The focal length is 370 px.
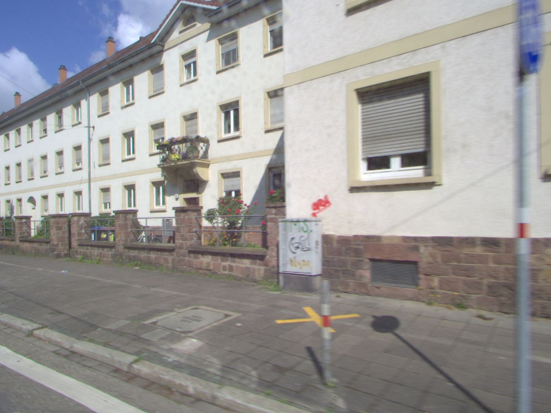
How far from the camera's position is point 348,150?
257 inches

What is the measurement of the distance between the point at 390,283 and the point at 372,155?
2124 mm

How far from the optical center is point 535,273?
240 cm

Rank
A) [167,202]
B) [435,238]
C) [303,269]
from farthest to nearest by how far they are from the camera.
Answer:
[167,202] → [303,269] → [435,238]

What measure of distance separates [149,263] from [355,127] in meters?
6.53

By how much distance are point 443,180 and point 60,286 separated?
788cm

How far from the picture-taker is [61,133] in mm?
26372

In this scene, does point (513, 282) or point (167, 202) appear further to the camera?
point (167, 202)

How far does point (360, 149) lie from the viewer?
654 centimetres

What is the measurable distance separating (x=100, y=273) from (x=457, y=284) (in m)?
8.32

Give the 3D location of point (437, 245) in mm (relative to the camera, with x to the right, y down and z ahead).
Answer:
(2442, 565, 5626)

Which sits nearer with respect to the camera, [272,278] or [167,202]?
[272,278]

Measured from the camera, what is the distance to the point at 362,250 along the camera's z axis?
20.6ft

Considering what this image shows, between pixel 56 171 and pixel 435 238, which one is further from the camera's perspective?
pixel 56 171

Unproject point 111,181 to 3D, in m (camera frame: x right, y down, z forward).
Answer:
(-10.21, -1.46, 22.24)

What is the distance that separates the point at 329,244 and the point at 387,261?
3.51ft

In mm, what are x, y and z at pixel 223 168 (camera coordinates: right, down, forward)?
(-2395, -1672, 16573)

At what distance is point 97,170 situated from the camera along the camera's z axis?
23212 millimetres

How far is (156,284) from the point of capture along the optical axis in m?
7.75

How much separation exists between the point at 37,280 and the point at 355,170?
773cm

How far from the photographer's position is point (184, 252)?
29.7 feet

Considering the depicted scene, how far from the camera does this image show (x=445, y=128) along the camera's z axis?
18.6ft

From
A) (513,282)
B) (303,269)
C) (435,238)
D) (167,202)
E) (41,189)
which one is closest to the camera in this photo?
(513,282)
